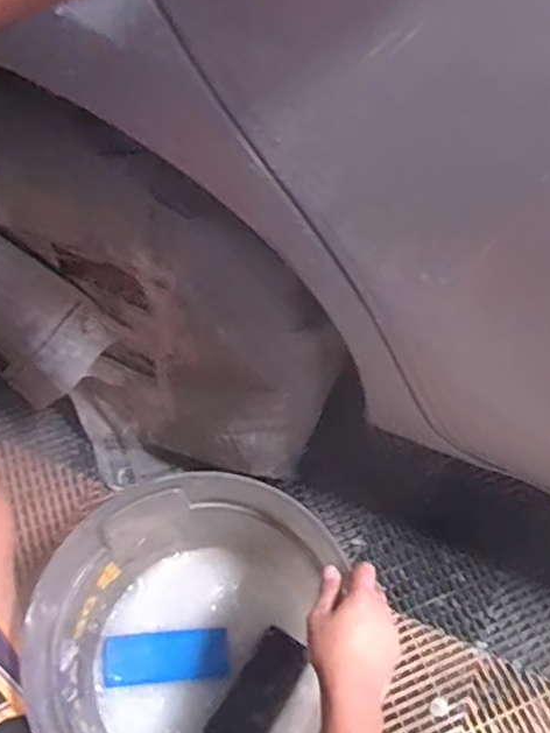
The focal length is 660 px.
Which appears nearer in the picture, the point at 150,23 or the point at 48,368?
the point at 150,23

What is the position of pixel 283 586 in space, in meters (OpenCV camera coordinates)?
(0.011, 0.268, 0.788)

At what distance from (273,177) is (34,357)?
44.1 centimetres

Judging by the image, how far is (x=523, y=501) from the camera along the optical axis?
3.127 ft

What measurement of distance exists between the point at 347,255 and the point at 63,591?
42.8 cm

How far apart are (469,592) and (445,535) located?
0.087 metres

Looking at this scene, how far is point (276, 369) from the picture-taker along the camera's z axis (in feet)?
2.277

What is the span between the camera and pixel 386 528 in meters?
0.929

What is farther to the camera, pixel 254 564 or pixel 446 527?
pixel 446 527

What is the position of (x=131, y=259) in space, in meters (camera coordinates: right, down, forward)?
(-0.131, -0.098, 0.609)

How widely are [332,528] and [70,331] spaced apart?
468mm

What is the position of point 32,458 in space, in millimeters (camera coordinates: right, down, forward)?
(-355, 135, 966)

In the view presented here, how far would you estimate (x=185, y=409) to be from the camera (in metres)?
0.835

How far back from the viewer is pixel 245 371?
706 mm

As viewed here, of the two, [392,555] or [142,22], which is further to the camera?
[392,555]

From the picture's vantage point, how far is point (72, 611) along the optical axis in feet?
2.181

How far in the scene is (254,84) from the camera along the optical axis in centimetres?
40.2

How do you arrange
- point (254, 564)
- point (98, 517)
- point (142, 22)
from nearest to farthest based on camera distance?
1. point (142, 22)
2. point (98, 517)
3. point (254, 564)

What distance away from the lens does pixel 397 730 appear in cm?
79.9

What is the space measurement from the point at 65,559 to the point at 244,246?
34.3 centimetres

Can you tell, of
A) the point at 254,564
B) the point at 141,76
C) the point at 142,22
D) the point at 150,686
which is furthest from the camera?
the point at 254,564

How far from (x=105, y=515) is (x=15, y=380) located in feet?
1.040

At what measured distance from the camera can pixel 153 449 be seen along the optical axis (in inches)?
37.65
